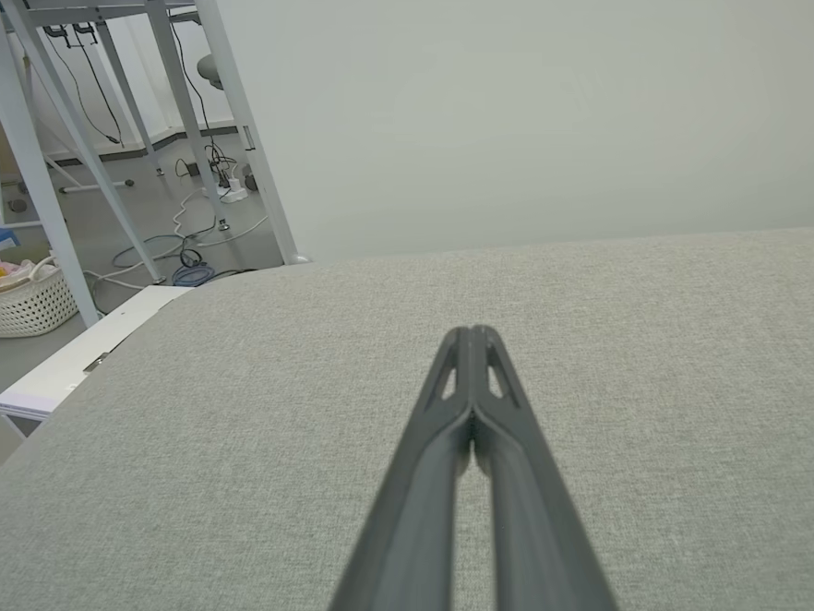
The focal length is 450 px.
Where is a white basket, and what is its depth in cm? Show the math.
Location: (24, 310)
Opposite edges: (5, 289), (30, 335)
Size in pixels = √((30 − 5)² + (335 − 289)²) = 52 px
True size ≈ 12.7 cm
Distance = focal length × true size ÷ size in pixels = 450 × 12.7 ÷ 52 = 109.9 cm
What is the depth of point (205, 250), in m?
1.469
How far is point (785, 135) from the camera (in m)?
0.598
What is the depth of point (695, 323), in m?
0.316
